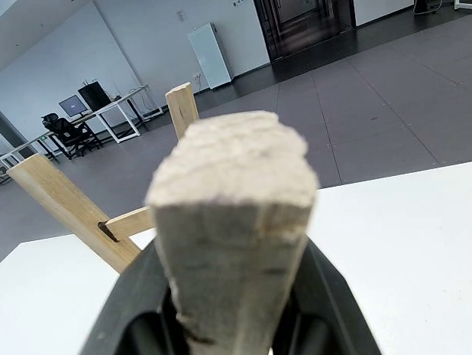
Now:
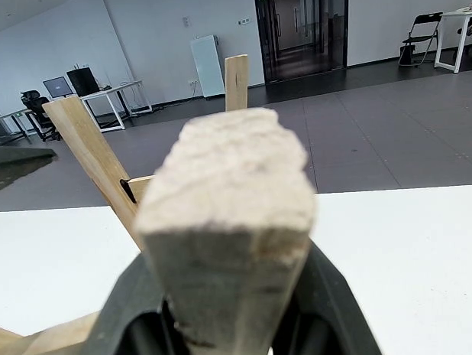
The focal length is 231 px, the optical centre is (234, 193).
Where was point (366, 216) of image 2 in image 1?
[373, 213]
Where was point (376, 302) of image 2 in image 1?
[384, 313]
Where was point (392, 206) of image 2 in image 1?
[402, 199]
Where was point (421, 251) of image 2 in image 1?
[435, 249]
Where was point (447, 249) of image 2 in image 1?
[464, 245]
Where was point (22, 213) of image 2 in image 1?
[52, 242]
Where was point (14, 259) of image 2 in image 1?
[49, 289]
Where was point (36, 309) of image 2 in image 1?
[69, 337]
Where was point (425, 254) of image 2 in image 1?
[438, 253]
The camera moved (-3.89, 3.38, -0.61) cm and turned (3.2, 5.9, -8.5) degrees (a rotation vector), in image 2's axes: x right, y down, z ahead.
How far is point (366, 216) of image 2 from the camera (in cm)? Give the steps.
In image 1: (373, 213)
Lens distortion: small
Without the rotation = (373, 213) rotated by (-3.2, -5.9, 8.5) degrees = (338, 242)
Disparity in x = 338 - 366 = -28 px
Pixels from centre = 338 - 234 = 104 px
Depth = (focal length · move right - pixels from centre · move ahead) / disparity = (231 · (-3.89) - 104 · (-0.61)) / (-28) = (-898.59 - (-63.44)) / (-28) = -835.15 / (-28) = 29.8 cm
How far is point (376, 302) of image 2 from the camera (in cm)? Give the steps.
In image 1: (384, 313)
Lens distortion: small
Without the rotation = (384, 313) rotated by (-3.2, -5.9, 8.5) degrees = (337, 342)
Disparity in y = 342 - 302 = 40 px
Pixels from centre = 342 - 193 = 149 px
Depth = (focal length · move down - pixels from centre · move ahead) / disparity = (231 · 3.38 - 149 · (-0.61)) / 40 = (780.78 - (-90.89)) / 40 = 871.67 / 40 = 21.8 cm
